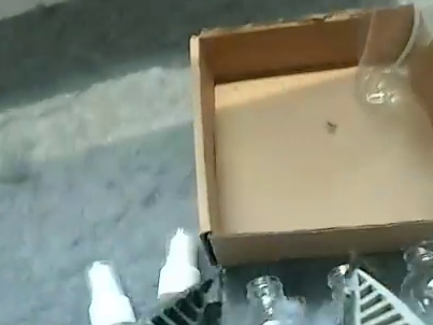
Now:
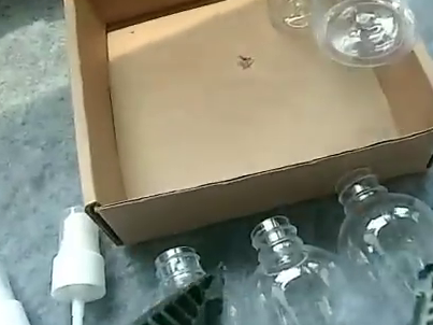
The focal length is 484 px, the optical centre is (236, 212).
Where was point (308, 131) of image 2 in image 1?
[381, 194]
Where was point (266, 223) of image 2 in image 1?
[342, 267]
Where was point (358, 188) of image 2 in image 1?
[421, 251]
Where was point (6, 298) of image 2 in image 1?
[120, 294]
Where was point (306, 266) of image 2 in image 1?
hidden
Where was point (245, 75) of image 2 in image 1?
[330, 140]
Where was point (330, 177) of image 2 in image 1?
[399, 238]
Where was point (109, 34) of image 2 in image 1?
[216, 88]
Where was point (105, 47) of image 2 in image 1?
[213, 99]
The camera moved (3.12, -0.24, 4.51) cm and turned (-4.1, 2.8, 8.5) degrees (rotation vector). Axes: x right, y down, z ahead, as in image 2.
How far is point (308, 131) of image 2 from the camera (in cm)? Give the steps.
In image 1: (381, 194)
Lens distortion: small
Corrected for the turn = (381, 194) rotated by (4.1, -2.8, -8.5) degrees = (350, 140)
Shift in x = 350 − 308 = 42 px
Pixels from centre = 350 − 236 = 114 px
Depth = (focal length × move right − pixels from centre × move ahead) / shift = (484 × 3.12 − 114 × 4.51) / 42 = (1510.08 − 514.14) / 42 = 995.94 / 42 = 23.7 cm
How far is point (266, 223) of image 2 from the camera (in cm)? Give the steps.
In image 1: (342, 267)
Lens distortion: small
Corrected for the turn = (342, 267) rotated by (4.1, -2.8, -8.5) degrees = (321, 218)
Shift in x = 321 − 266 = 55 px
Pixels from centre = 321 − 236 = 85 px
Depth = (focal length × move right − pixels from centre × move ahead) / shift = (484 × 3.12 − 85 × 4.51) / 55 = (1510.08 − 383.35) / 55 = 1126.73 / 55 = 20.5 cm
